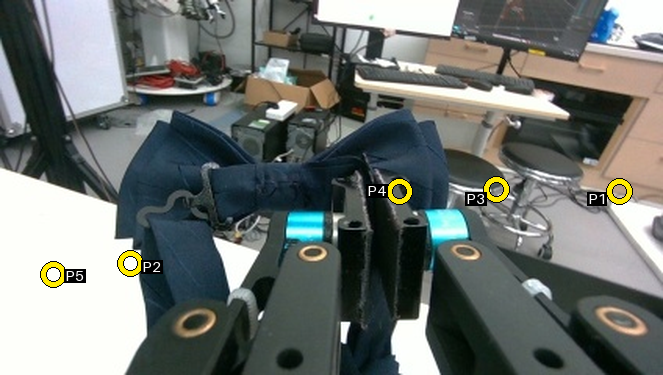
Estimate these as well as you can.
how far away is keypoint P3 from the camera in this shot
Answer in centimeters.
115.0 centimeters
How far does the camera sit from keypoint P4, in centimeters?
9.3 centimeters
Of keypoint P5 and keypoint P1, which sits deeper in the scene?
keypoint P1
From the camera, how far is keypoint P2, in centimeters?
36.1 centimeters
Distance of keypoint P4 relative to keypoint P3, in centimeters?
118.8 centimeters
